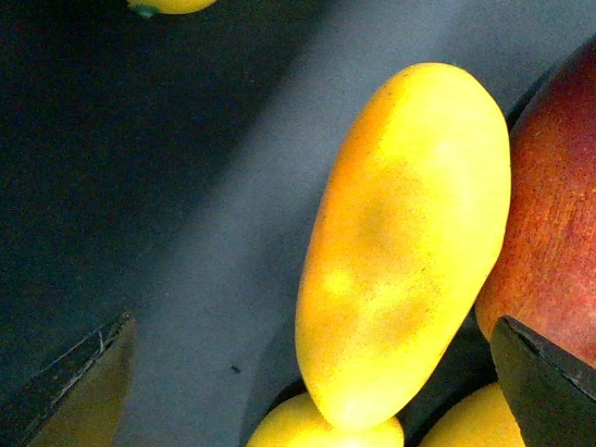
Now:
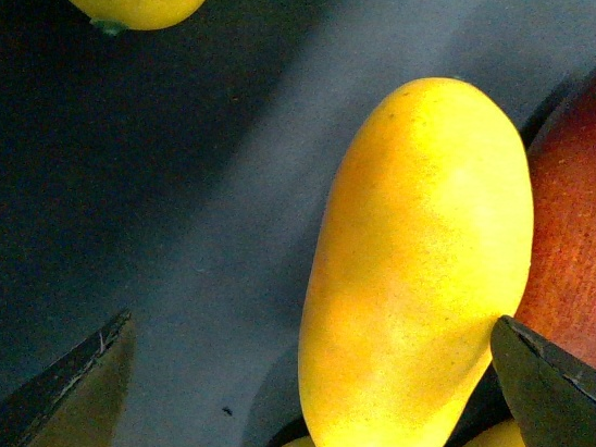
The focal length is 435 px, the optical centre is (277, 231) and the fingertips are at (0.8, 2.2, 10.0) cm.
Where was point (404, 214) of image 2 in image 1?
[392, 178]
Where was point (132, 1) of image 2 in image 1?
out of view
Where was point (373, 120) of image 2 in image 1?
[373, 99]
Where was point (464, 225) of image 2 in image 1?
[445, 188]
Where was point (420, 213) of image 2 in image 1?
[406, 177]
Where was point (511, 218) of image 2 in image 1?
[489, 182]
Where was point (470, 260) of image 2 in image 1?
[449, 218]
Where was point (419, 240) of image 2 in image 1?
[404, 201]
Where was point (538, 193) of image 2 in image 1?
[517, 163]
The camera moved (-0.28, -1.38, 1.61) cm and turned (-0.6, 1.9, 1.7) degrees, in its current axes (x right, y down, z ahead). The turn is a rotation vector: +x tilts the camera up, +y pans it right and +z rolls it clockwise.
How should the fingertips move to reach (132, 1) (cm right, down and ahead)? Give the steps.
In image 1: out of view, so can't triangulate
Estimated depth ≈ 11.0 cm
Right of the camera = (x − centre x) × depth / focal length = (132 − 277) × 11.0 / 435 = -3.7 cm
Down from the camera = (y − centre y) × depth / focal length = (1 − 231) × 11.0 / 435 = -5.8 cm
From the fingertips = (right, down, depth) − fingertips = (-3.7, -5.8, 11.0) − (0.8, 2.2, 10.0) = (-4.5, -8.0, 1.0) cm
Between the fingers? no
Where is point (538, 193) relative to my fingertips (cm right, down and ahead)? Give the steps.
In image 1: (517, 163)
Lens distortion: small
Without the rotation = (517, 163) rotated by (0.6, -1.9, -1.7) degrees = (497, 153)
Parallax in x = 497 − 538 = -41 px
Pixels from centre = 497 − 277 = 220 px
Depth = (focal length × move right − pixels from centre × move ahead) / parallax = (435 × (-0.28) − 220 × 1.61) / (-41) = (-121.8 − 354.2) / (-41) = -476 / (-41) = 11.6 cm
Right of the camera = (x − centre x) × depth / focal length = (538 − 277) × 11.6 / 435 = 7.0 cm
Down from the camera = (y − centre y) × depth / focal length = (193 − 231) × 11.6 / 435 = -1.0 cm
From the fingertips = (right, down, depth) − fingertips = (7.0, -1.0, 11.6) − (0.8, 2.2, 10.0) = (6.2, -3.2, 1.6) cm
Between the fingers? no
